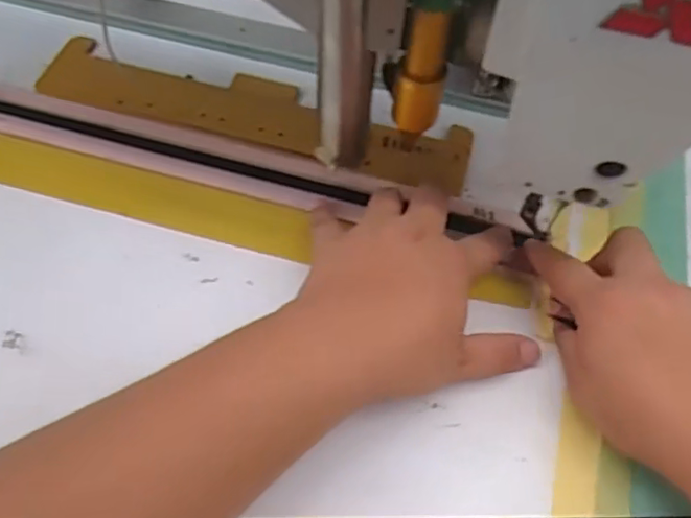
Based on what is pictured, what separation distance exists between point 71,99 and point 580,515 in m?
0.435

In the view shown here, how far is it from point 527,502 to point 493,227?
0.577ft

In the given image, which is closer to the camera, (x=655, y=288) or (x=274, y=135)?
(x=655, y=288)

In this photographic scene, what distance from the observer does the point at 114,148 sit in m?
0.446

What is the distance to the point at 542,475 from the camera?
343 mm

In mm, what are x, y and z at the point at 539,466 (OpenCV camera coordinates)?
(105, 112, 345)

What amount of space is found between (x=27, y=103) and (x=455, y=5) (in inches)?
12.91

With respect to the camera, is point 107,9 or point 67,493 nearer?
point 67,493

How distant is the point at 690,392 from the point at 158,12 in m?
0.467

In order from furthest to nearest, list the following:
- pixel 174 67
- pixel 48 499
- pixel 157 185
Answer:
pixel 174 67, pixel 157 185, pixel 48 499

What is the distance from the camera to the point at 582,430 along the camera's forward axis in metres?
0.356

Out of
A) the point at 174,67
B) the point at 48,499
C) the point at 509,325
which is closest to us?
the point at 48,499

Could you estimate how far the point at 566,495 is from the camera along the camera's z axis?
1.108ft

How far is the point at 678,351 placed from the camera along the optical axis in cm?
31.9

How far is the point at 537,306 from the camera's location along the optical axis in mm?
400

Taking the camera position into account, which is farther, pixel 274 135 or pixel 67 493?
pixel 274 135

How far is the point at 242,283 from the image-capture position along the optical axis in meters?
0.402

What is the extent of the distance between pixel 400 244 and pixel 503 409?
111mm

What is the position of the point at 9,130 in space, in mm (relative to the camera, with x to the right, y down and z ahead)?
(-236, -91, 448)

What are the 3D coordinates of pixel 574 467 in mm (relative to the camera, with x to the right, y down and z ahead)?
(124, 113, 346)

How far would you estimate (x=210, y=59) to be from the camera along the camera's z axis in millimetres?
500

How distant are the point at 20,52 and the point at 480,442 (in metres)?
0.437

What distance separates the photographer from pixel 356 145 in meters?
0.377
